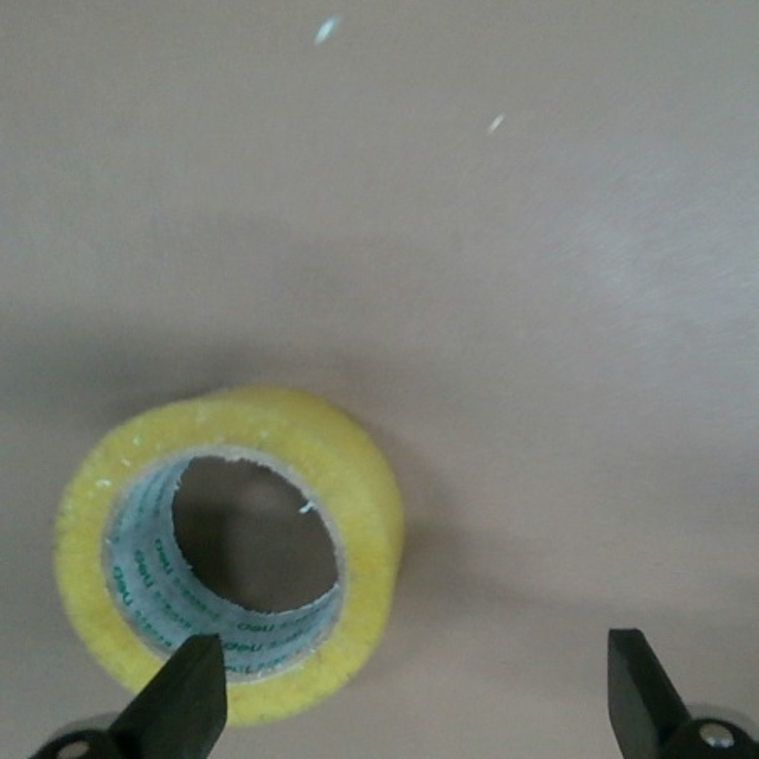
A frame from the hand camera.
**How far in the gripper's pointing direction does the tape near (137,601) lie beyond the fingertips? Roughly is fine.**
About 5 centimetres.

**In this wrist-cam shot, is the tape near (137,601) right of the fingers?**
No.

